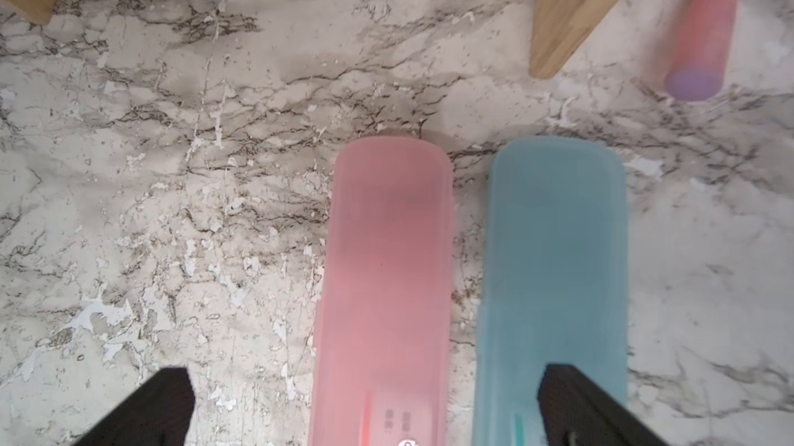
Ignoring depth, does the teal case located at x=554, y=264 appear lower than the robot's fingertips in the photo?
no
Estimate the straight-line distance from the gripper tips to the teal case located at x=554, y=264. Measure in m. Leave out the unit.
0.167
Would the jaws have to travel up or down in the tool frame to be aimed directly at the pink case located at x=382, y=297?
down
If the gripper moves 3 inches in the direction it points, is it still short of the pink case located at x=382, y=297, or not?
yes
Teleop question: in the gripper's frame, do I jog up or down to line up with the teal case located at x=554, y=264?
down
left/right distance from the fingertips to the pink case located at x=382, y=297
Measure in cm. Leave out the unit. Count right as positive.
1.5
